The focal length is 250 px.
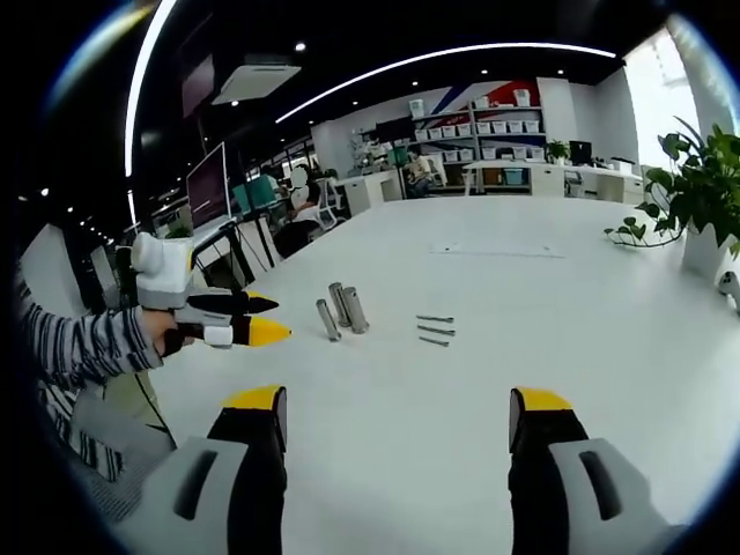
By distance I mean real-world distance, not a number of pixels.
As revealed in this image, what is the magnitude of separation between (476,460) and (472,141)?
17.586 ft

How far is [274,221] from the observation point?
2.331 meters

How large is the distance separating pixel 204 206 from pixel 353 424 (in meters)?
0.827

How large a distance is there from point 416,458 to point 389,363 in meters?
0.121

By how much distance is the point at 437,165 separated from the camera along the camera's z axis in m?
4.315

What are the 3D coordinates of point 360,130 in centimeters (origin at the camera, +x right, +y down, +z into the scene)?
(-59.3, -365.0, 501.7)

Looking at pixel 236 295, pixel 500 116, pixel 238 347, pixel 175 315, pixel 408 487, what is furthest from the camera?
pixel 500 116

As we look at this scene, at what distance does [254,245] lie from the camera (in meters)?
2.026

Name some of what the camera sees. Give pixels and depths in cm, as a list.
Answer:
- cotter pins (434, 330): 30.4 cm
- seated person (303, 197): 243.8 cm

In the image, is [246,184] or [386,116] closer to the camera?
[246,184]

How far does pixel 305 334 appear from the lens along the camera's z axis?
13.84 inches

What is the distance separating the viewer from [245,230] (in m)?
1.947

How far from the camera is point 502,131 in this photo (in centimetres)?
373.1

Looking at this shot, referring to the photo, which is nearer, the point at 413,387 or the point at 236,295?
the point at 413,387

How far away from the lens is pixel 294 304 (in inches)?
17.50

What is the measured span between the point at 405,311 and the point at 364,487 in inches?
9.72

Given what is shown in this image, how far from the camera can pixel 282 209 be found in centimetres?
240.4

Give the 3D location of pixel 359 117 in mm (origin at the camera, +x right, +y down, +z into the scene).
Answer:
(-622, -3964, 4876)
